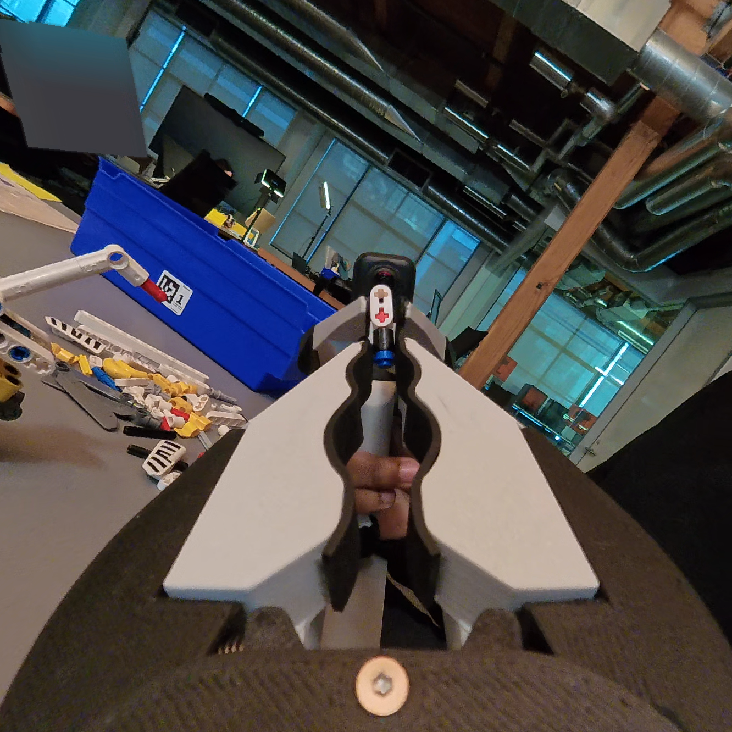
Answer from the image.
Question: Measure the straight-line distance from pixel (587, 208) to pixel (514, 302). Give it in feet.
Answer: 2.4

Question: How far does pixel (225, 162) lie from the point of view of this shot (feet)?
Answer: 16.4

Question: From the camera, how far is pixel (514, 302) (feet)?
Answer: 9.4

Question: Distance between pixel (363, 539) and pixel (237, 342) please
Give it in feet.
Answer: 0.8

Question: Can you tell how far pixel (363, 539) is from the camera (feet)?
Answer: 0.9

Question: Tell me how far into the scene pixel (237, 342) sits, measured from the camera. Give it in feet.
Answer: 1.4

Question: Guess how far pixel (587, 208) is from the lens. Give it in feet.
Answer: 9.0

Question: Which is farther from the spot the photo was taken from, pixel (266, 708) or pixel (688, 143)?
Answer: pixel (688, 143)

